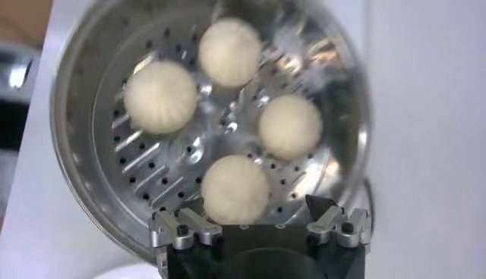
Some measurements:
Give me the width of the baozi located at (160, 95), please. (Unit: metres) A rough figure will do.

About 0.07m across.

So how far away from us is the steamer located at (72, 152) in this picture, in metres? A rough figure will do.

That's 0.20m.

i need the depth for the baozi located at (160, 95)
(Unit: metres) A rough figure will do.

It's roughly 0.24m from the lens.

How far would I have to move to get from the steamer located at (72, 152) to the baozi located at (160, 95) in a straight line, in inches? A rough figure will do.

approx 4in

